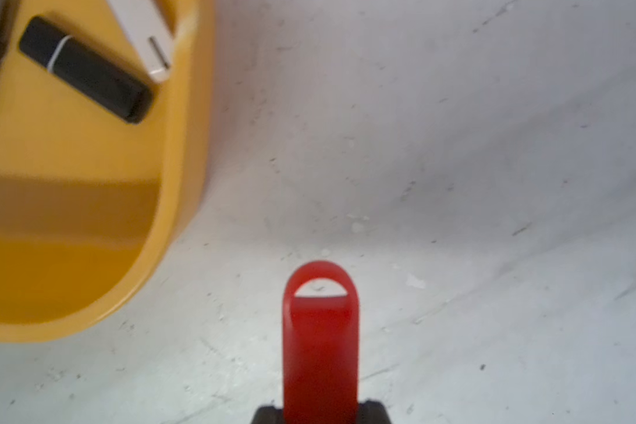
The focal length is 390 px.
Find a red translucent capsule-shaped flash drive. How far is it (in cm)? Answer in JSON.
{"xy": [320, 320], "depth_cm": 7.7}
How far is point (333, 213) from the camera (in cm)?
18.2
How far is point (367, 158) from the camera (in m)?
0.180
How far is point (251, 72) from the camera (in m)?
0.178
